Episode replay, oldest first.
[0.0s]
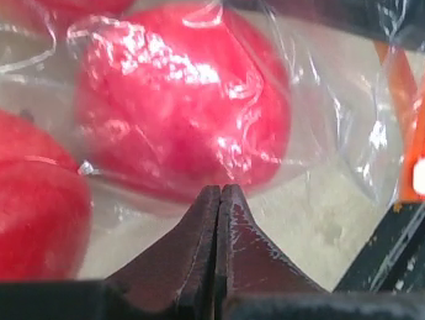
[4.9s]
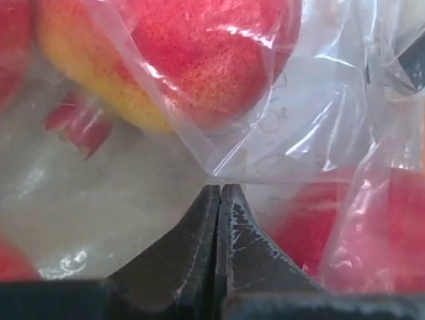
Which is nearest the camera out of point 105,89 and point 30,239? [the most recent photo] point 105,89
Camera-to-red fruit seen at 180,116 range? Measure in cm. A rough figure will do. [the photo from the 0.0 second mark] ~16 centimetres
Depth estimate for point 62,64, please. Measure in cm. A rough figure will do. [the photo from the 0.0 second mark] ~18 centimetres
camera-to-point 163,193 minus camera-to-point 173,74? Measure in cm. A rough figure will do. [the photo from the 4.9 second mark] ~5 centimetres
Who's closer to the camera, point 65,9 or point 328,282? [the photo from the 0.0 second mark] point 65,9
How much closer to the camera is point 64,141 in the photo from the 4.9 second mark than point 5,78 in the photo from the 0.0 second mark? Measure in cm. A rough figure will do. 3 centimetres
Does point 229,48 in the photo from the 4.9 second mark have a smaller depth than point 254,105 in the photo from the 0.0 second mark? yes
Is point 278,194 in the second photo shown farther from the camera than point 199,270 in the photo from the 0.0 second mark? yes
